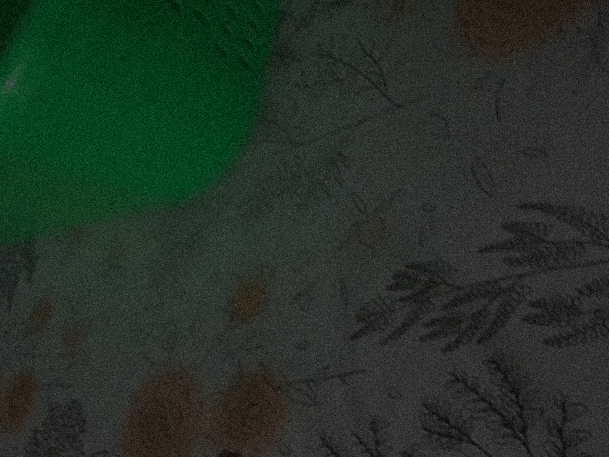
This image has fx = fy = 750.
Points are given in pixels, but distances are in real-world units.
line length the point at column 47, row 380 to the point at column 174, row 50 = 15.7 cm
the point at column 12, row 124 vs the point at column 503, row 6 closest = The point at column 12, row 124
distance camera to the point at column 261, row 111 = 27.0 cm
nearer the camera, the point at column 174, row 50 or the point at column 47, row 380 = The point at column 174, row 50
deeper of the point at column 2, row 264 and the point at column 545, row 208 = The point at column 2, row 264
